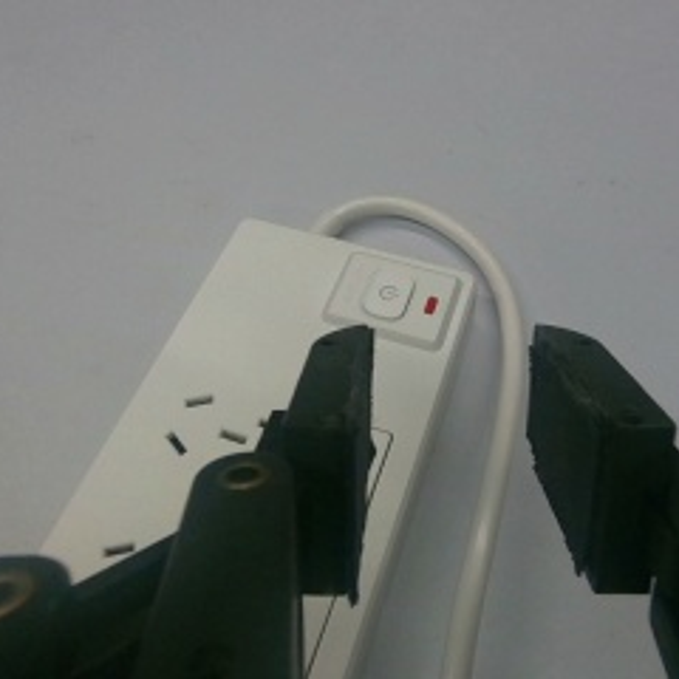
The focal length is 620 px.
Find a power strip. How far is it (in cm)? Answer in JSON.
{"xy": [295, 284], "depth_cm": 20.0}
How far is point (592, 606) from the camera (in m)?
0.172
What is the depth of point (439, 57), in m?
0.299
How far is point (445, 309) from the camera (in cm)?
19.2
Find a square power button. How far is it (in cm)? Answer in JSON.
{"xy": [391, 295], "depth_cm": 19.4}
